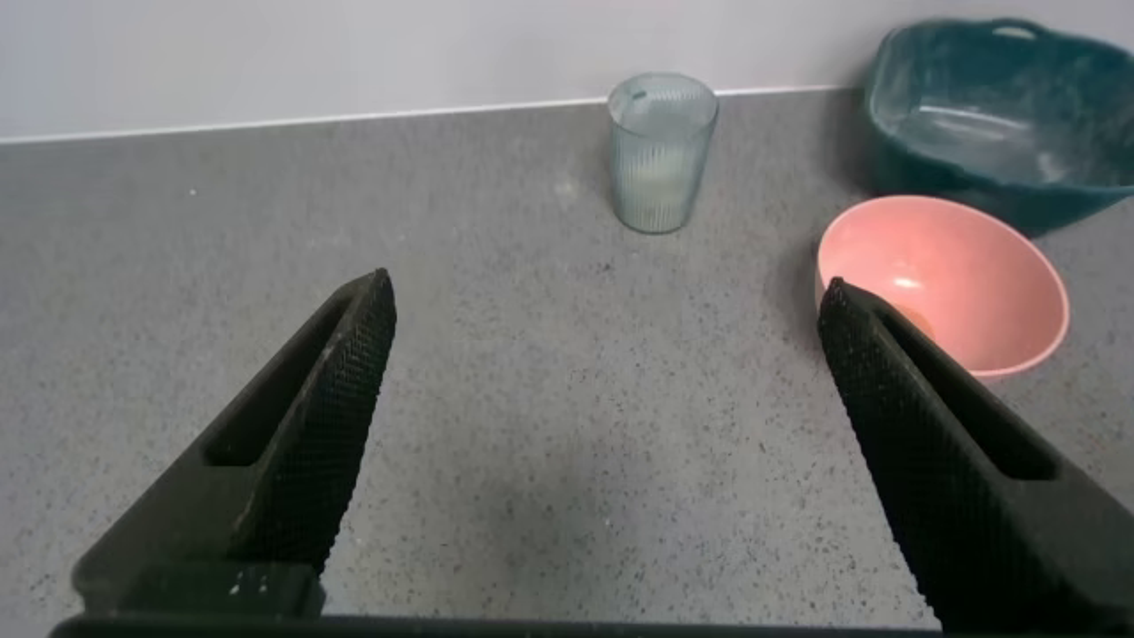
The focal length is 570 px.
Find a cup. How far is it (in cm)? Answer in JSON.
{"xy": [661, 151], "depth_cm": 41.8}
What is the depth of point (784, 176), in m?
0.528
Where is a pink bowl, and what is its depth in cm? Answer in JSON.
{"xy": [941, 305], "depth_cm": 41.6}
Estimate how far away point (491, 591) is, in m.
0.340
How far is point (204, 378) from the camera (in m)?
0.446
